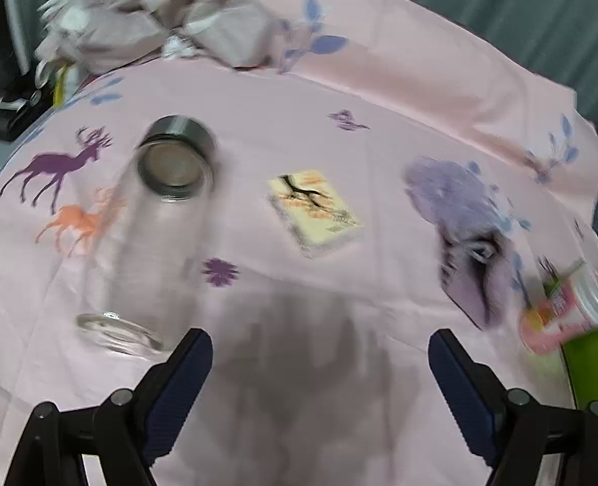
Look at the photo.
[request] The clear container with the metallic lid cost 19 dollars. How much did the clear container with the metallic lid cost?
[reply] It cost 19 dollars.
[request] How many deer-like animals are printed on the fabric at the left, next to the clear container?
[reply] There are two deer-like animals printed there.
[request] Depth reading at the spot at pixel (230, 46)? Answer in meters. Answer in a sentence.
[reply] The distance from the camera to the spot at pixel (230, 46) is 0.38 metres.
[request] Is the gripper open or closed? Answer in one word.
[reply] Open
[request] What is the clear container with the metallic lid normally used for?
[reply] It is normally used for holding or storing things such as food or drink.
